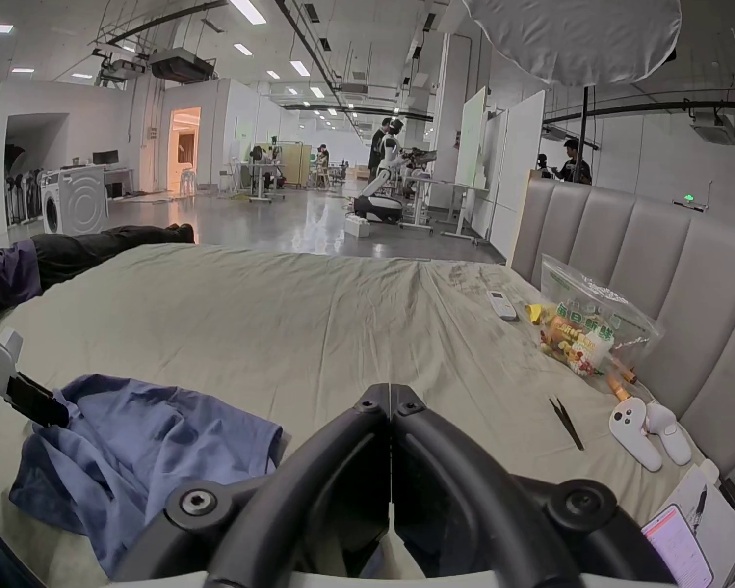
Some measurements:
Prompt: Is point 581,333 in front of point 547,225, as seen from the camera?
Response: yes

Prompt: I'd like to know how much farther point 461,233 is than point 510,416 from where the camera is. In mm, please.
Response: 3451

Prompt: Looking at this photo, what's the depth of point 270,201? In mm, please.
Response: 4926

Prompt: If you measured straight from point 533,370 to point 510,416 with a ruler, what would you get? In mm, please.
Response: 138

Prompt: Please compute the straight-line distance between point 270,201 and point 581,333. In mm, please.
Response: 5377

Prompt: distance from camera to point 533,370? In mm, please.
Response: 437

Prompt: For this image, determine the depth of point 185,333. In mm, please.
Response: 457

